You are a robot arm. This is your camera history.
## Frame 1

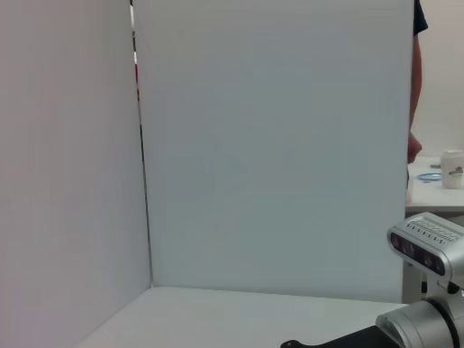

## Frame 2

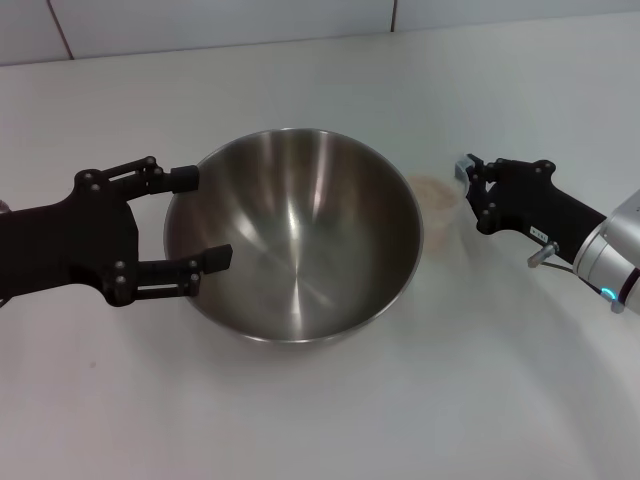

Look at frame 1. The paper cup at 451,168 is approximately 0.2 feet in width.
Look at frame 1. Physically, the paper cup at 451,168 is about 0.4 feet in length.
